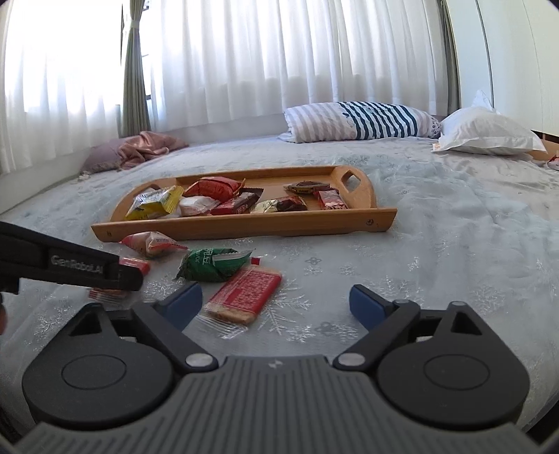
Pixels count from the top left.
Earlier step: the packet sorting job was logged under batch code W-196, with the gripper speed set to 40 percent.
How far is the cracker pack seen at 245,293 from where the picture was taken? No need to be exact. 7 inches.
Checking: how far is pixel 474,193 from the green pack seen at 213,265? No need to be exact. 17 inches.
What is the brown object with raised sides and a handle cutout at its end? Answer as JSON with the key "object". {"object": "tray"}
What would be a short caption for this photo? Gripper near a tray of wrapped packets
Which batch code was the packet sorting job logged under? W-196
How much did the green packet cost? Can't tell from the photo
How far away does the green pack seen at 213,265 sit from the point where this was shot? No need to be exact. 7 inches.
